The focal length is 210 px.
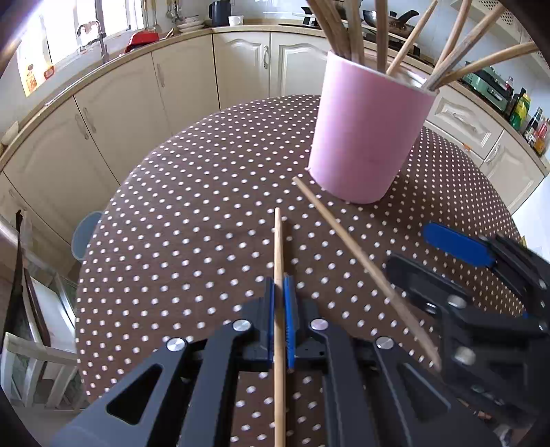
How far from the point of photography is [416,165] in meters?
0.220

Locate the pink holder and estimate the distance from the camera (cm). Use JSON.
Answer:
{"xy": [367, 137], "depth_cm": 12.4}

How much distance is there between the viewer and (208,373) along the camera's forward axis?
0.051m

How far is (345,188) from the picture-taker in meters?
0.169

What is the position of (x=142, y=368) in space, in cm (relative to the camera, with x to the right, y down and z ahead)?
(-4.6, 4.7, 5.0)

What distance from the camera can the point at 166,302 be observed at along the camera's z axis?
4.95 inches

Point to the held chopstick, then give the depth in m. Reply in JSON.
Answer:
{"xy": [278, 254], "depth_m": 0.140}

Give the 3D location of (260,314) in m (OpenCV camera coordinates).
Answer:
(-0.007, 0.038, 0.090)

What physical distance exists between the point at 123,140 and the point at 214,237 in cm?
103.2

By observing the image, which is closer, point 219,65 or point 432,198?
point 432,198

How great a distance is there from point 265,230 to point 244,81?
49.87 inches

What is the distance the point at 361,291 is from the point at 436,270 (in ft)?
0.271

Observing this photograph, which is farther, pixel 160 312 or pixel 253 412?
pixel 160 312

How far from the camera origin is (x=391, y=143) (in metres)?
0.123

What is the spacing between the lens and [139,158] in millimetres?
921

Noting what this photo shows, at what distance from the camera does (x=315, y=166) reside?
18.1 cm

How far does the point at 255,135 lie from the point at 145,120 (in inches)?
39.06

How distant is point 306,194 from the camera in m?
0.179

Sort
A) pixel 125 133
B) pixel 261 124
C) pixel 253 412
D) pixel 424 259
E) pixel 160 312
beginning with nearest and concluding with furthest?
pixel 253 412, pixel 160 312, pixel 424 259, pixel 261 124, pixel 125 133
